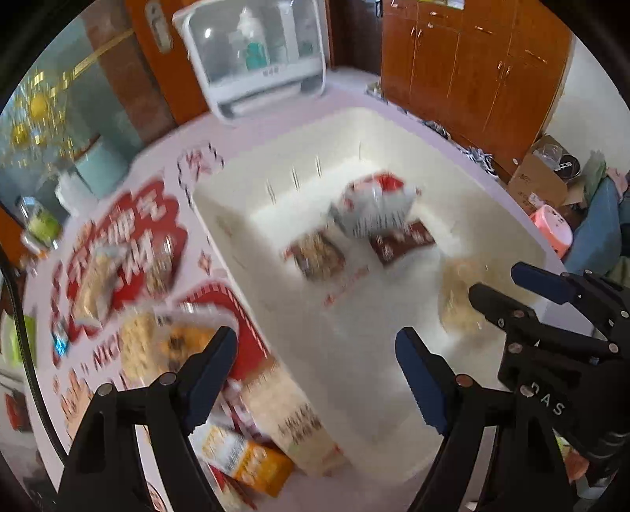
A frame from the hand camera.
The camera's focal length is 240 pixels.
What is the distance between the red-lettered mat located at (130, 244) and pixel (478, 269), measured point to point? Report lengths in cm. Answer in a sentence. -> The estimated distance from pixel (478, 269) to the red-lettered mat located at (130, 244) is 48.5 centimeters.
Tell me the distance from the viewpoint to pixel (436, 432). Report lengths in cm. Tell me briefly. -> The depth of pixel (436, 432) is 17.2 centimeters.
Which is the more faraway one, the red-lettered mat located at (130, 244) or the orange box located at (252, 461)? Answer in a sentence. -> Comparing the red-lettered mat located at (130, 244) with the orange box located at (252, 461), the object at greater depth is the red-lettered mat.
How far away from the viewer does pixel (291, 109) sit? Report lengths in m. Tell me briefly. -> Pixel (291, 109) is at a depth of 0.429 meters.
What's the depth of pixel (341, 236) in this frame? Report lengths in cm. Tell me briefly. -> From the lens, pixel (341, 236) is about 27.5 centimeters away.
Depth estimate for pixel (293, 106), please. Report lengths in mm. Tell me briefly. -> Pixel (293, 106) appears at a camera distance of 435 millimeters.
